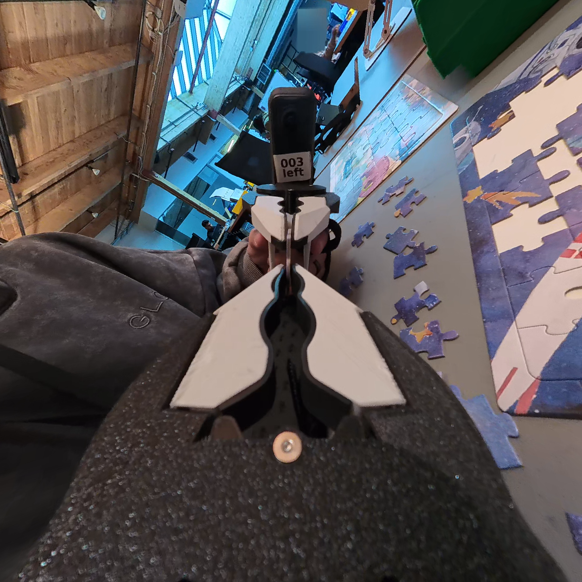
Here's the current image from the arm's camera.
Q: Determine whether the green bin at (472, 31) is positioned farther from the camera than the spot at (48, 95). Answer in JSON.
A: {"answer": false}
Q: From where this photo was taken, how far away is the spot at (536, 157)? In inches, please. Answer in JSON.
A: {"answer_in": 6.6}
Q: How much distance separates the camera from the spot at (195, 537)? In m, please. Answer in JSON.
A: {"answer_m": 0.040}
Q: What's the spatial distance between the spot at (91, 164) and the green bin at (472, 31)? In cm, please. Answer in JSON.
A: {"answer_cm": 607.1}
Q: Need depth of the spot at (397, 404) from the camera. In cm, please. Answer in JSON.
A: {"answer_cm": 6.4}
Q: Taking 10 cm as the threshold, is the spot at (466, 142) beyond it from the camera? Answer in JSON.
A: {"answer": true}
